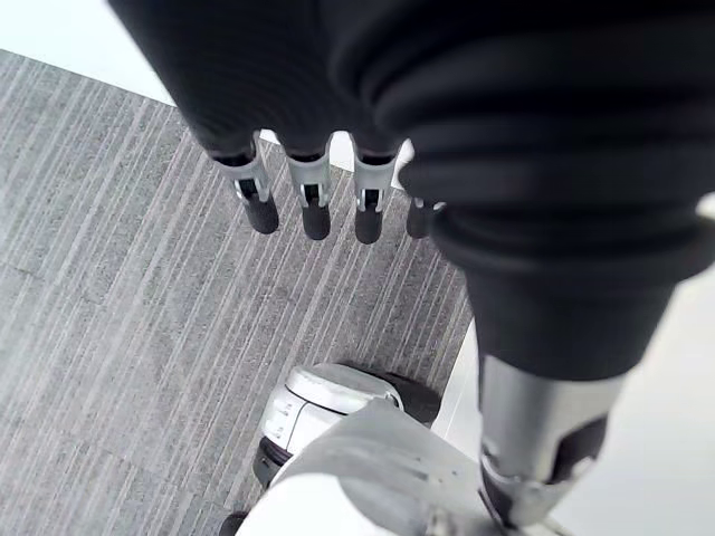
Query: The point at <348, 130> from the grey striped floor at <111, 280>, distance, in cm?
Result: ~70.5 cm
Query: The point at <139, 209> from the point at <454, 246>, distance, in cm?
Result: ~73.7 cm
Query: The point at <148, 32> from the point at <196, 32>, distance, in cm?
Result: ~0.9 cm
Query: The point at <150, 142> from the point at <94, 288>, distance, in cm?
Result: ~29.5 cm
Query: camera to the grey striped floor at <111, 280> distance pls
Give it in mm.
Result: Its depth is about 620 mm.
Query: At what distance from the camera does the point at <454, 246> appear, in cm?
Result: Looks like 6.5 cm.
